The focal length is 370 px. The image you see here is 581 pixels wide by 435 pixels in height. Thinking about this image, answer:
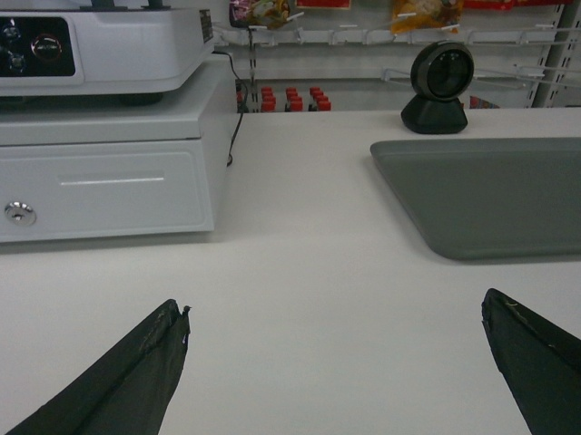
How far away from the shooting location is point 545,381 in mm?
79

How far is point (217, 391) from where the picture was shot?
0.668ft

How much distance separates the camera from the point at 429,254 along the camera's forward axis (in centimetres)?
31.4

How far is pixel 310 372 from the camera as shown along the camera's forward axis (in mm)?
214

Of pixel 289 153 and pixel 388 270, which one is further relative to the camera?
pixel 289 153

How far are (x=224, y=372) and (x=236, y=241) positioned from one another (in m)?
0.139

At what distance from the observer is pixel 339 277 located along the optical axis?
289mm

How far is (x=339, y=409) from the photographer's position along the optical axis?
19.4 centimetres

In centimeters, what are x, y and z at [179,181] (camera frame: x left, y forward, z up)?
(9.3, 29.3, 3.4)

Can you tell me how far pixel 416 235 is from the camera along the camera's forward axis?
34.1 centimetres

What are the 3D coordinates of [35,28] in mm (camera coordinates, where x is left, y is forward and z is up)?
(169, 239, 128)

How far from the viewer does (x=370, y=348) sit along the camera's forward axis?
22.9 centimetres

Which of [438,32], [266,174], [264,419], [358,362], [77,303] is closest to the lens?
[264,419]

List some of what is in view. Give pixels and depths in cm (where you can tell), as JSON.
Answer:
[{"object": "white cash register", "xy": [99, 117], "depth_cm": 27.3}, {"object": "tray", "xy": [491, 190]}]

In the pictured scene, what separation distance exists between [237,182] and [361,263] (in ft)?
0.674

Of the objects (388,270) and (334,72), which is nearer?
(388,270)

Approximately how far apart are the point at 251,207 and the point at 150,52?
0.582 ft

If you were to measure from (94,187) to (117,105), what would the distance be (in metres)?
0.073
